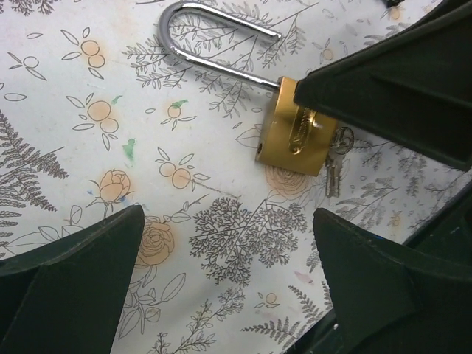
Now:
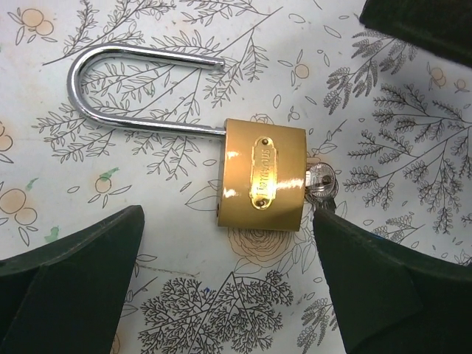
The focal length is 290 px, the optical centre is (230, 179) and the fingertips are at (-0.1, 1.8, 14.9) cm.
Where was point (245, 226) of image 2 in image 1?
[278, 165]
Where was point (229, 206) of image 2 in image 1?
[271, 148]
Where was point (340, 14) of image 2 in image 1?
[357, 18]
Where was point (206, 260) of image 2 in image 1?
[247, 187]
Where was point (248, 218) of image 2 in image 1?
[283, 160]
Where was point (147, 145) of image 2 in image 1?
[212, 87]
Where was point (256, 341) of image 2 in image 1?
[277, 257]
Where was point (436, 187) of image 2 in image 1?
[410, 161]
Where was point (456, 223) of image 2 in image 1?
[420, 189]
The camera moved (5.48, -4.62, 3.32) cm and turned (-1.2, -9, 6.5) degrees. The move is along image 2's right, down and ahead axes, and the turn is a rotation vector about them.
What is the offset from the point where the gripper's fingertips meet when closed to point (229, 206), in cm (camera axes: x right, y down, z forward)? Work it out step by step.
Same point in image 1: (271, 148)
Lens distortion: small
Without the rotation = (271, 148) rotated by (1.2, 9, -6.5) degrees = (315, 133)
Shift in x = 315 - 229 = 86 px
Pixels from centre = 315 - 230 = 85 px
Depth = (focal length * move right - pixels from centre * move ahead) / shift = (290 * 5.48 - 85 * 3.32) / 86 = (1589.2 - 282.2) / 86 = 1307 / 86 = 15.2 cm
Right of the camera = (x - centre x) * depth / focal length = (229 - 230) * 15.2 / 290 = -0.1 cm
Down from the camera = (y - centre y) * depth / focal length = (206 - 179) * 15.2 / 290 = 1.4 cm
Offset = (right, down, depth) - fingertips = (-0.1, 1.4, 15.2) - (-0.1, 1.8, 14.9) = (0.0, -0.4, 0.3) cm
Would the fingertips close on that exact spot? yes
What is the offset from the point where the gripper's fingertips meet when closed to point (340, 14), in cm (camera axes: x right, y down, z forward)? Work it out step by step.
Same point in image 1: (357, 18)
Lens distortion: small
Without the rotation = (357, 18) rotated by (1.2, 9, -6.5) degrees = (396, -21)
Shift in x = 396 - 340 = 56 px
Pixels from centre = 396 - 230 = 166 px
Depth = (focal length * move right - pixels from centre * move ahead) / shift = (290 * 5.48 - 166 * 3.32) / 56 = (1589.2 - 551.12) / 56 = 1038.08 / 56 = 18.5 cm
Right of the camera ~ 7.2 cm
Down from the camera ~ -10.6 cm
Offset = (right, down, depth) - fingertips = (7.2, -10.6, 18.5) - (-0.1, 1.8, 14.9) = (7.3, -12.4, 3.6) cm
Would the fingertips close on that exact spot? no
